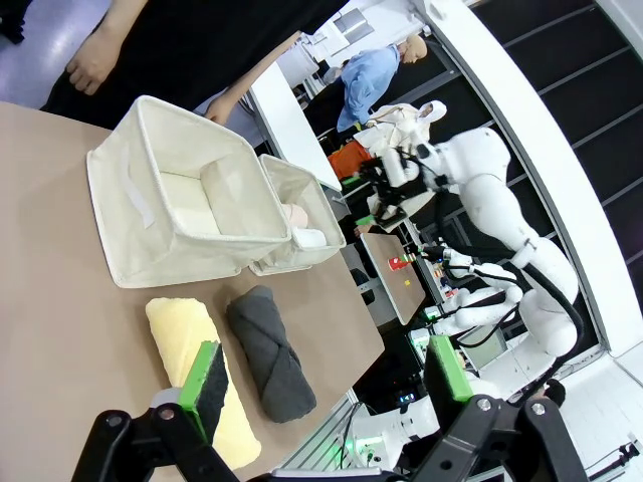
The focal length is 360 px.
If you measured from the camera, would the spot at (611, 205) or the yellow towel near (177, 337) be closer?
The yellow towel near (177, 337), it seems.
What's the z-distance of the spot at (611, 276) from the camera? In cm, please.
332.9 cm.
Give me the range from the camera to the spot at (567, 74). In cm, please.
Approximately 323.4 cm.
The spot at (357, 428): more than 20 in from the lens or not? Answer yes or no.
Yes.
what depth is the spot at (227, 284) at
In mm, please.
The camera is 608 mm from the spot at (227, 284).
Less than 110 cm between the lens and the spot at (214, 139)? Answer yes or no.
Yes.
